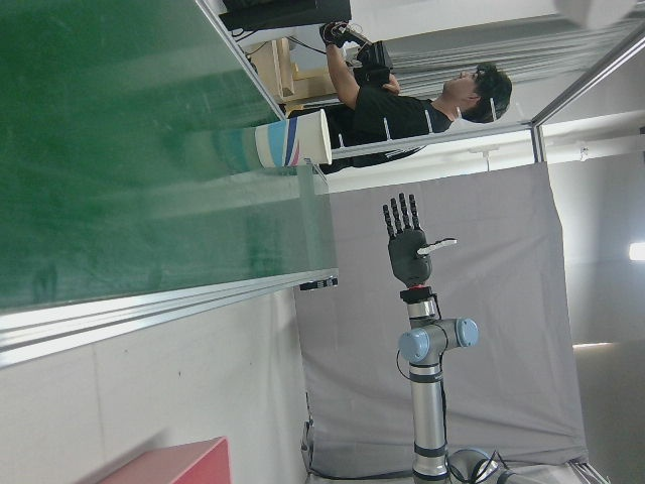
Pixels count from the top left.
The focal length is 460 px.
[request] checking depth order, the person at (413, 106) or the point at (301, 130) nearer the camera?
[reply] The point at (301, 130).
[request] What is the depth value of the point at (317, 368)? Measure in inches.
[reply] 65.1 inches.
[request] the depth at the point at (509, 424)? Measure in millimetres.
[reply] 1555 millimetres.
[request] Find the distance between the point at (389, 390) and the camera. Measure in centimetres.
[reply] 161.4 centimetres.
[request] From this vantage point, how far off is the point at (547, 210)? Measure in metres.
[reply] 1.549 metres.
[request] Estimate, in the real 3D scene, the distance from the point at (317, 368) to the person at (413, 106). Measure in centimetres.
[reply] 103.9 centimetres.
